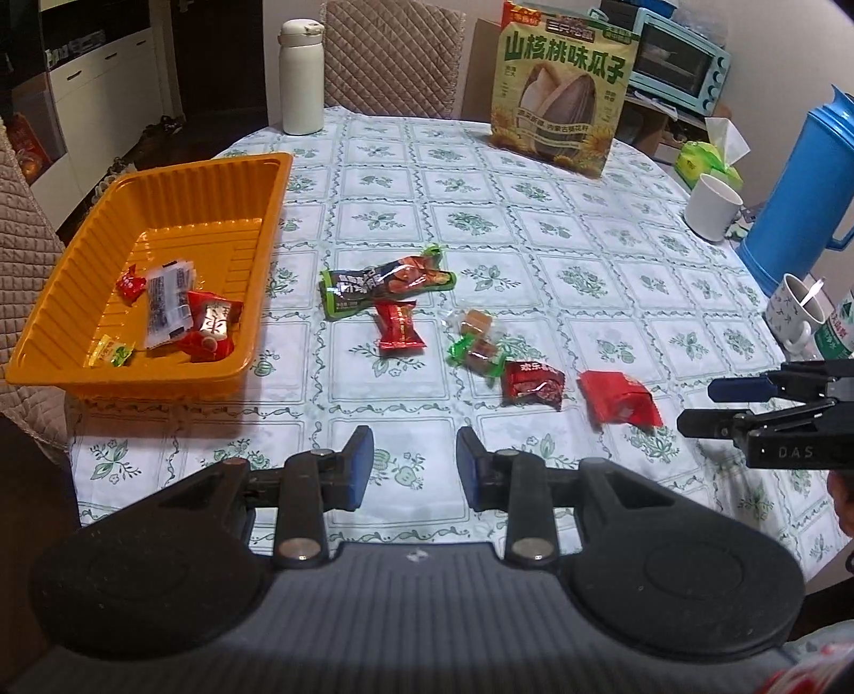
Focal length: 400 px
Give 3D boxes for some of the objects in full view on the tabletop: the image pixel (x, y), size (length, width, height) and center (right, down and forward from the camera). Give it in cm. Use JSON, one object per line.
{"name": "green snack packet", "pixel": [345, 293], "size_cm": [11.2, 3.7, 2.5], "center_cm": [-3.3, -5.3, 32.5]}

